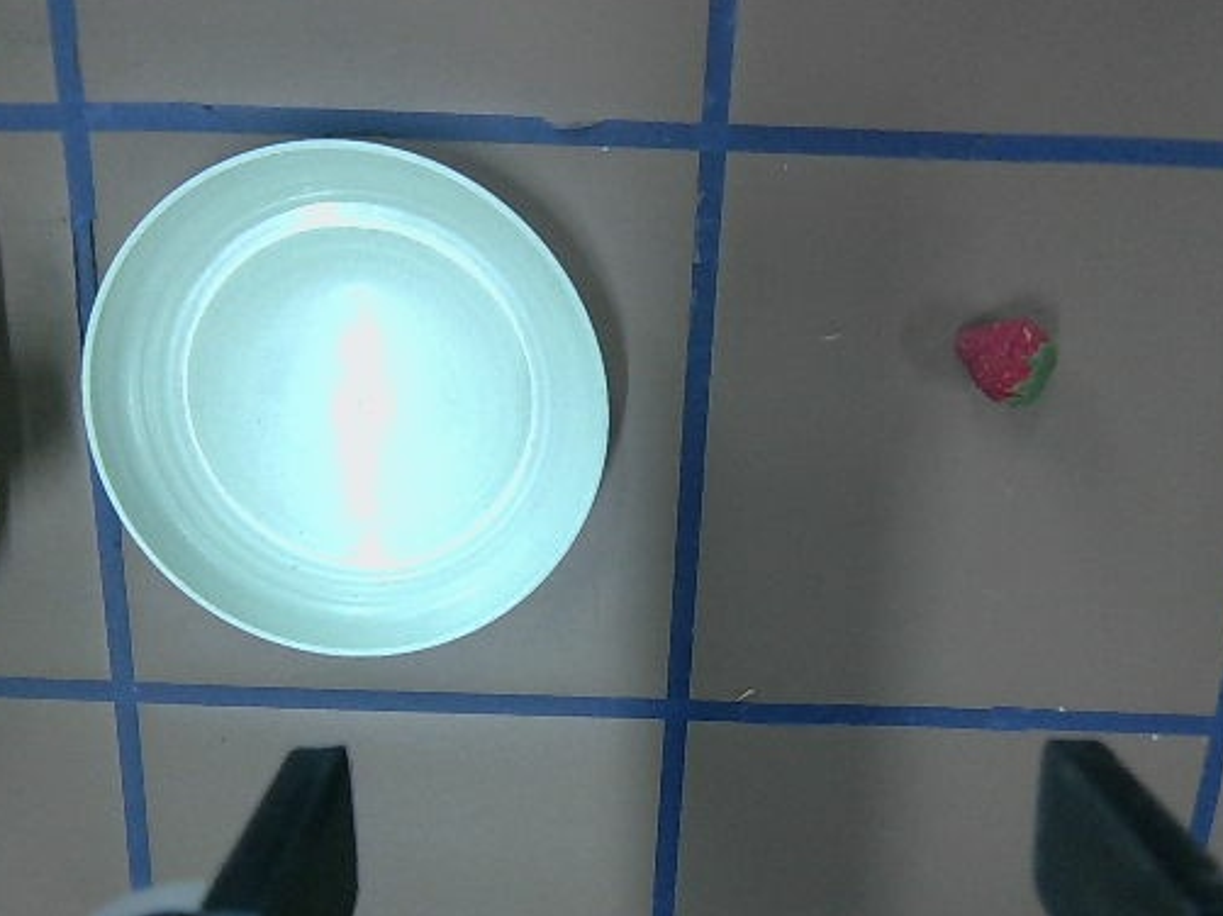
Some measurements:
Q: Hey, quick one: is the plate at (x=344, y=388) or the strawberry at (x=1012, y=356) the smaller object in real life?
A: the strawberry
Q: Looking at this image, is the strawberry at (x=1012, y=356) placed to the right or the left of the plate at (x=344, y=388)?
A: right
